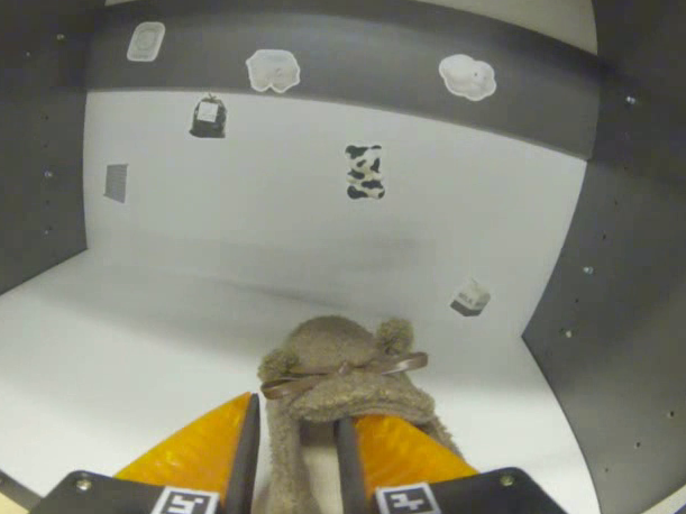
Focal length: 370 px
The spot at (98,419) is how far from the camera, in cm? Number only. 15.9
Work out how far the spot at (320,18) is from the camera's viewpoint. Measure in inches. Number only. 9.4
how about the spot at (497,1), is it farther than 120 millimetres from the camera Yep.
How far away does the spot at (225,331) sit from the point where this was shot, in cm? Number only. 27.5
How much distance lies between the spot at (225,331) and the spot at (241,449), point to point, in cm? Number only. 18.9
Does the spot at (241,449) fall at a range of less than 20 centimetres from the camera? Yep.
